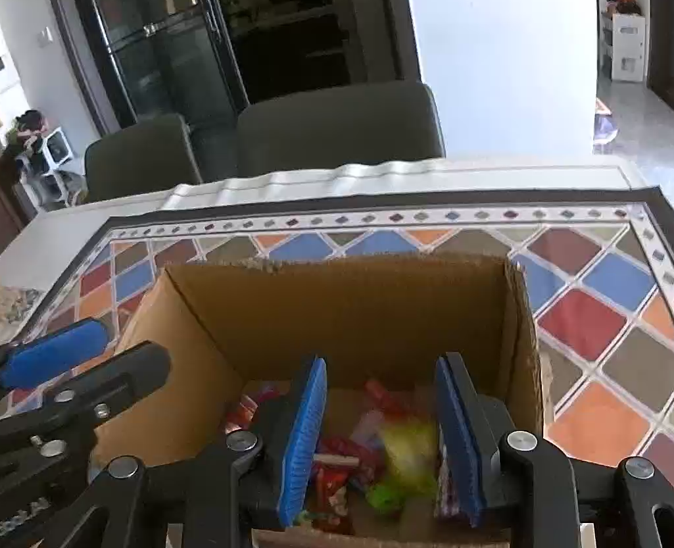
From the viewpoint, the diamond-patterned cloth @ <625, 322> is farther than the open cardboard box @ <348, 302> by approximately 2.2 in.
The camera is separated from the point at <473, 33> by 41.0 in.
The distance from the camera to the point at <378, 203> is 21.3 in.
